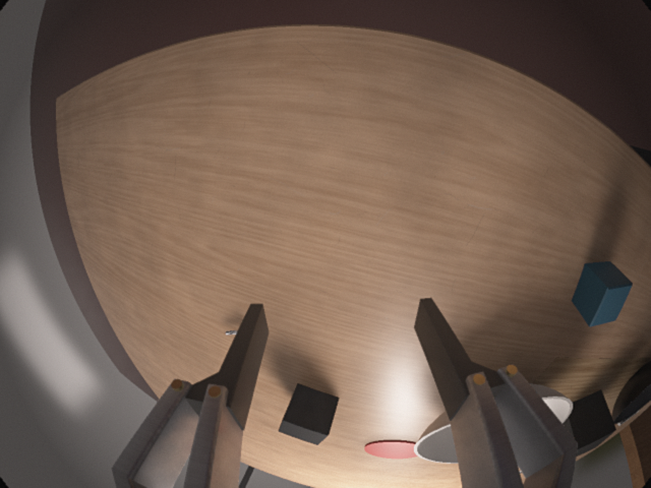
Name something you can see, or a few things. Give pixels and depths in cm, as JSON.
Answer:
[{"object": "block", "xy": [309, 415], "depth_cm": 19.5}, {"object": "coaster", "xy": [392, 448], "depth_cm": 25.8}]

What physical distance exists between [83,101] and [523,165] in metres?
0.383

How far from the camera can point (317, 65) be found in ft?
0.335

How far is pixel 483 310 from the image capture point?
137mm

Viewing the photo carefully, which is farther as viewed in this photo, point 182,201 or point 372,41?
point 182,201

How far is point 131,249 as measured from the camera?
20.8 centimetres

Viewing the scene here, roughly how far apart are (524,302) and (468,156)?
0.349 ft

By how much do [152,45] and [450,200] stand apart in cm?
132.8

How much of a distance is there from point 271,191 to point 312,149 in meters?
0.035

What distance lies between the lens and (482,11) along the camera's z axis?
399 millimetres

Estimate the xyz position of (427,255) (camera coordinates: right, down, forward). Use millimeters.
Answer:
(58, 7, 132)

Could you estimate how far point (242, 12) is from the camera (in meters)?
0.564

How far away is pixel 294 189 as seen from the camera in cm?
13.5

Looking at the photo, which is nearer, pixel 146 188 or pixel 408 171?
pixel 408 171

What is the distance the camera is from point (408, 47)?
8.7 centimetres

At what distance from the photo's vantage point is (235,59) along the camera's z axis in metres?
0.108

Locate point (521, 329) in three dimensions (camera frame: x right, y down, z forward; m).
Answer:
(0.144, 0.063, 0.135)

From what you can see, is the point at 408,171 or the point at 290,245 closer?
the point at 408,171
